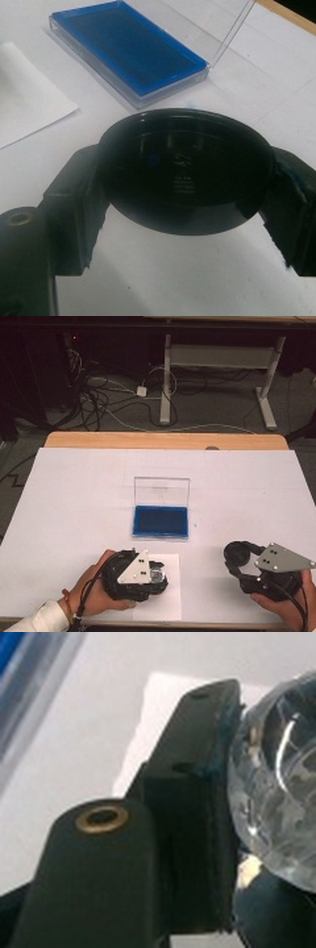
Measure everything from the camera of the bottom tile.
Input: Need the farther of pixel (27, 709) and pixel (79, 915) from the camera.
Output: pixel (27, 709)
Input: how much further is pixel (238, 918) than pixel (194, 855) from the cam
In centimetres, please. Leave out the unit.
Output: 2
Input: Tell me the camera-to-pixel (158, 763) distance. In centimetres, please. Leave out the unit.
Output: 8
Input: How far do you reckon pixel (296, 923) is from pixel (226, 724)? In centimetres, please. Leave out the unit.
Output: 4
